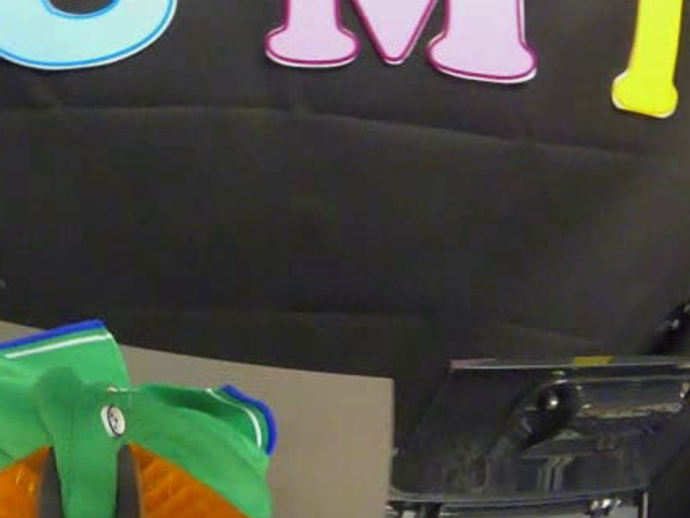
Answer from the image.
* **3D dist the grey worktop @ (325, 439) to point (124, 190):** 55.2 cm
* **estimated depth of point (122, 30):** 56.3 cm
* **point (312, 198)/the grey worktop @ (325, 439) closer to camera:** the grey worktop @ (325, 439)
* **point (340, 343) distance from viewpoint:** 92.1 cm
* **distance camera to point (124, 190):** 69.8 cm
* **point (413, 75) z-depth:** 66.6 cm
